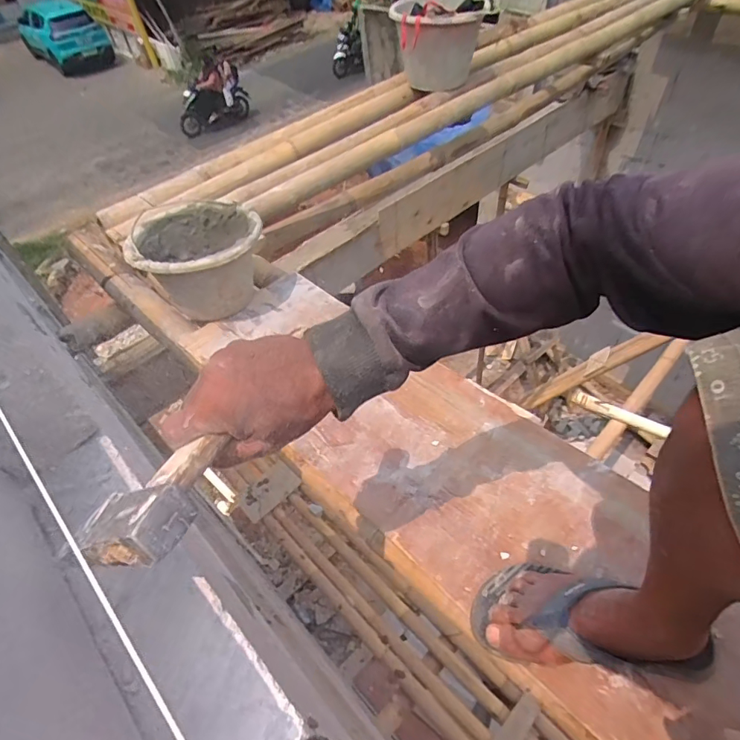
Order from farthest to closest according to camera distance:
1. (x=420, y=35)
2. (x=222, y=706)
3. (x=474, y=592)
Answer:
(x=420, y=35), (x=474, y=592), (x=222, y=706)

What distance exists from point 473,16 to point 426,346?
1.27m

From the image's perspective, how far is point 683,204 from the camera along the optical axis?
25.5 cm

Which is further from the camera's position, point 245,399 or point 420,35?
point 420,35

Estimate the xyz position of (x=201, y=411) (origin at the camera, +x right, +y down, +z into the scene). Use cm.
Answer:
(-10.8, 2.7, 30.4)

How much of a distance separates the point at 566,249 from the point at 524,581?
1.386 ft

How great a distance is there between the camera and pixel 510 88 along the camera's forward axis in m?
1.52

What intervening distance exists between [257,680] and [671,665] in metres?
0.46

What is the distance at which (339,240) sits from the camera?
2214mm

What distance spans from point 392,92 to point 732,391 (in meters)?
1.50

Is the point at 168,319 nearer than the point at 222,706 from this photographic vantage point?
No

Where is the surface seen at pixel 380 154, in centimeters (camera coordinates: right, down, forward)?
(3.0, -63.7, 140.0)

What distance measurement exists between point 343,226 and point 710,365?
2180mm

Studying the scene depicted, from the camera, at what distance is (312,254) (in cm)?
217.2

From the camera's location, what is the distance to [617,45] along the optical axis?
1859mm

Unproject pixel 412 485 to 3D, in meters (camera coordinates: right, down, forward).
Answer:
(0.061, 0.169, 0.691)

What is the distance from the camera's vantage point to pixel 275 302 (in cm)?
100.8

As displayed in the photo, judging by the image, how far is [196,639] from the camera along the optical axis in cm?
31.8

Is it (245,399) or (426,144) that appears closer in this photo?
(245,399)

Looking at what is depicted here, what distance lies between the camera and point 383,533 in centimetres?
64.5

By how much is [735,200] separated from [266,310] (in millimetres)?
846

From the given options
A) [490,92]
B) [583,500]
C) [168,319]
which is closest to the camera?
[583,500]

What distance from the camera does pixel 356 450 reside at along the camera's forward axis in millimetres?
735
